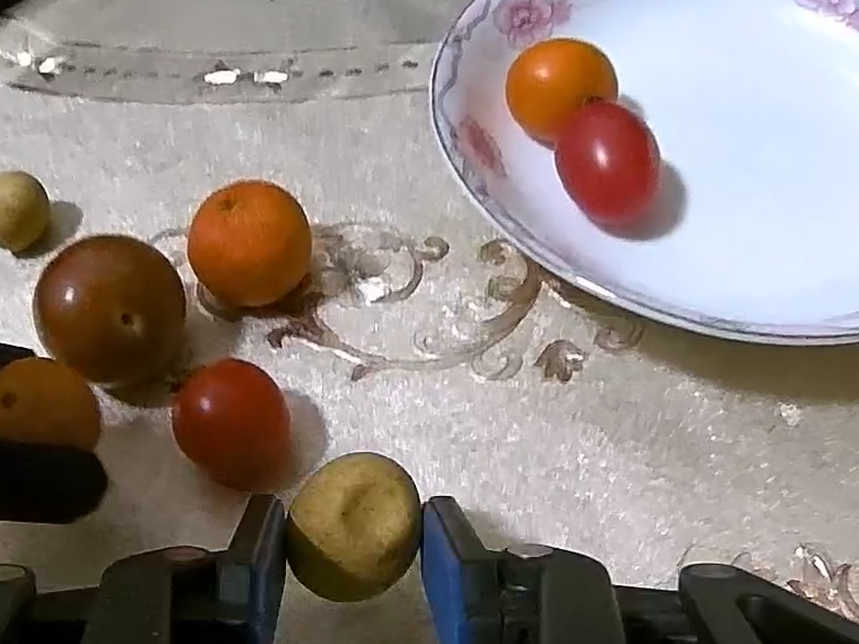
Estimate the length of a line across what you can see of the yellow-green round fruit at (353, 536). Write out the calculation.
Real size ≈ 2.5 cm
Opposite edges: (353, 453), (353, 600)
Size in the image = 600 - 453 = 147 px
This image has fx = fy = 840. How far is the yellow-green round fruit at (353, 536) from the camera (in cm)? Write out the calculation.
Distance from the camera = focal length * real size / size in the image = 840 * 2.5 / 147 = 14.3 cm
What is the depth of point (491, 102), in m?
0.25
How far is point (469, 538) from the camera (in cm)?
11.4
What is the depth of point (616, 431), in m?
0.20
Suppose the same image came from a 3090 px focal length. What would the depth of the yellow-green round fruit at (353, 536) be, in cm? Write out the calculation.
Distance from the camera = focal length * real size / size in the image = 3090 * 2.5 / 147 = 52.6 cm
